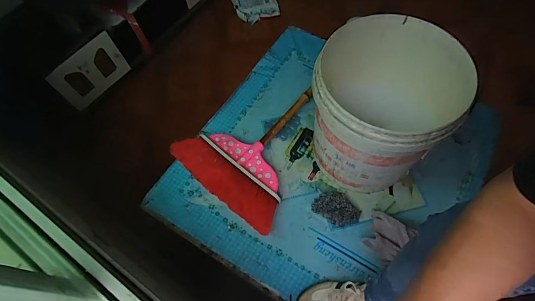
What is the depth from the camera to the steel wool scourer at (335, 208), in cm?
80.8
